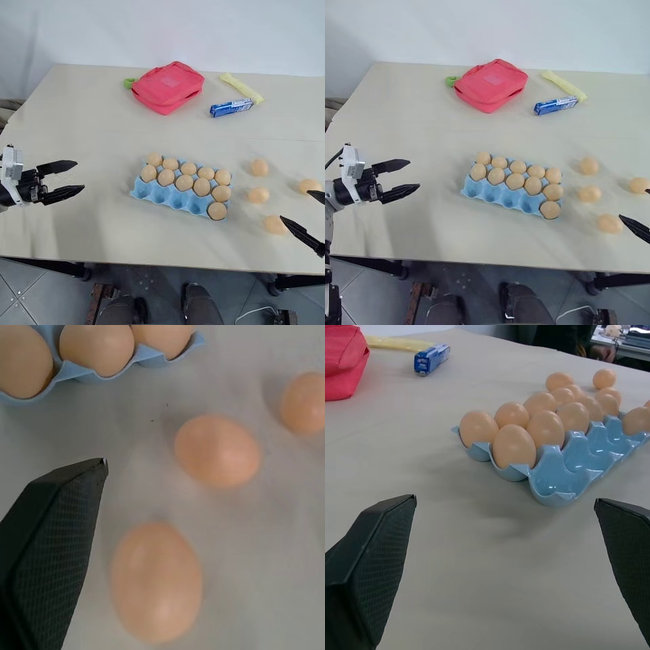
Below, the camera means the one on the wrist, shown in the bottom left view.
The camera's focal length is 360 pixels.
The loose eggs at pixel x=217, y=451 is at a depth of 17.1 cm.
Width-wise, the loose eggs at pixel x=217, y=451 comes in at 4.5 cm.
